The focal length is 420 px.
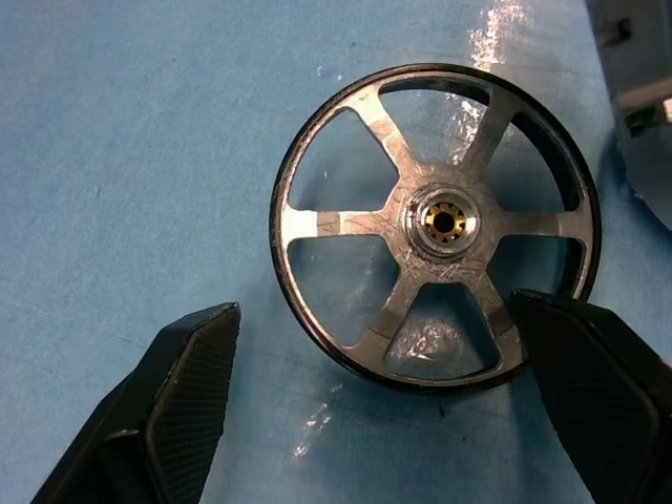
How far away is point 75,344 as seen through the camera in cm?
13.2

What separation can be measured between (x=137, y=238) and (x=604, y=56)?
13.9 cm

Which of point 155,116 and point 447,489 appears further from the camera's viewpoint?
point 155,116

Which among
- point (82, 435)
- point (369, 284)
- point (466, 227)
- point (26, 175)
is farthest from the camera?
point (26, 175)

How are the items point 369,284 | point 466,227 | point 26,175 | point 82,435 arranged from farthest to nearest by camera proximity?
point 26,175, point 369,284, point 466,227, point 82,435

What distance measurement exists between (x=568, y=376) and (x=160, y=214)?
0.424ft

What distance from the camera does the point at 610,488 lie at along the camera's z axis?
6.8 cm

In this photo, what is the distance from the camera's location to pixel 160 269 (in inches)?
5.37

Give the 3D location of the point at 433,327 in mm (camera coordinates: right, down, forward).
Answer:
(27, 20, 121)

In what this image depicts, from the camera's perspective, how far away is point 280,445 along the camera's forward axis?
11.6 centimetres

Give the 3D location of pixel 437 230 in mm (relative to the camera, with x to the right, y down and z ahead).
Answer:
(24, -6, 102)

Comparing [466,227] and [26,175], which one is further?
[26,175]

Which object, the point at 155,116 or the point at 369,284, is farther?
the point at 155,116

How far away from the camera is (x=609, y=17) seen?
0.248 ft

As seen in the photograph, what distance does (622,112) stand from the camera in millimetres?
84

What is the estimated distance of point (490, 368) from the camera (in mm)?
110

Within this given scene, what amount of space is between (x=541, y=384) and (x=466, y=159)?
55 millimetres

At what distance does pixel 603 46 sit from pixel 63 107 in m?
0.184

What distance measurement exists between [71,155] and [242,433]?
12.2cm

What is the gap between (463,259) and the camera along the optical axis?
103 mm

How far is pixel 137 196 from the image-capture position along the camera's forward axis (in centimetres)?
14.7

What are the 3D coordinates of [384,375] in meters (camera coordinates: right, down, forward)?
(0.012, 0.030, 0.104)
